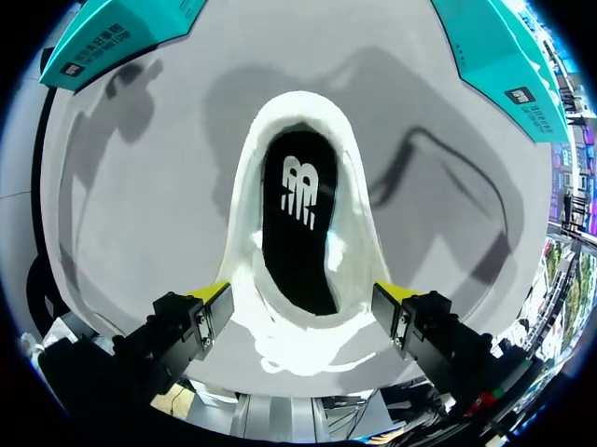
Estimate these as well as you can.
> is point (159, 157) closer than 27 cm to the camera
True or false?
true
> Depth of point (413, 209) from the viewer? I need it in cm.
about 21.0 cm
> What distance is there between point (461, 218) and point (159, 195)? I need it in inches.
about 15.7 in
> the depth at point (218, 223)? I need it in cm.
about 20.2 cm
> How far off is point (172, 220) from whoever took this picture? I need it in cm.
about 19.8 cm
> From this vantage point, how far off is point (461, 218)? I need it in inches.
about 8.5 in
